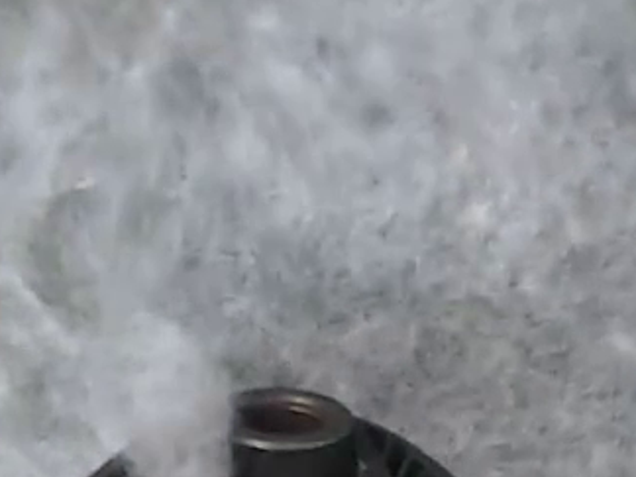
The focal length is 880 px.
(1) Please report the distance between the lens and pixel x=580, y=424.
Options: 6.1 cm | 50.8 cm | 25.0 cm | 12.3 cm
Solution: 12.3 cm
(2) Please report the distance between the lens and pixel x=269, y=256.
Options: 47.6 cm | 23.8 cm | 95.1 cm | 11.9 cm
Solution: 11.9 cm
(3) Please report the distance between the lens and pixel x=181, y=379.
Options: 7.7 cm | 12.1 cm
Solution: 12.1 cm
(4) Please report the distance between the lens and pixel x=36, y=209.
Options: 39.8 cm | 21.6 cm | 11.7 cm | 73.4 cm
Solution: 11.7 cm
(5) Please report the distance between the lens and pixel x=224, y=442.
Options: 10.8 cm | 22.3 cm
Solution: 10.8 cm
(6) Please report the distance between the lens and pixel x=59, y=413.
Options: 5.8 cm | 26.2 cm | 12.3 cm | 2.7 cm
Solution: 12.3 cm
